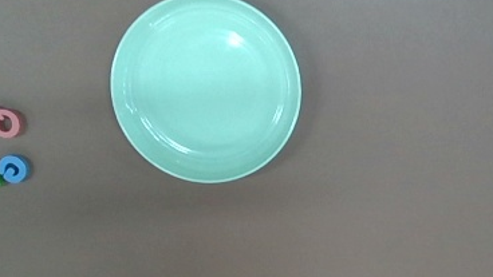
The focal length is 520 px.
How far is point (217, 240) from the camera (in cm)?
61.5
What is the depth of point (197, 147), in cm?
57.8
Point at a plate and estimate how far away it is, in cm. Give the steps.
Location: (205, 71)
Endpoints: (111, 87), (300, 87)
Apparent span = 300 - 111 = 189 px
Physical span ≈ 19.7 cm
Distance = focal length × physical span / apparent span = 520 × 19.7 / 189 = 54.2 cm
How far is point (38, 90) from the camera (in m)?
0.564
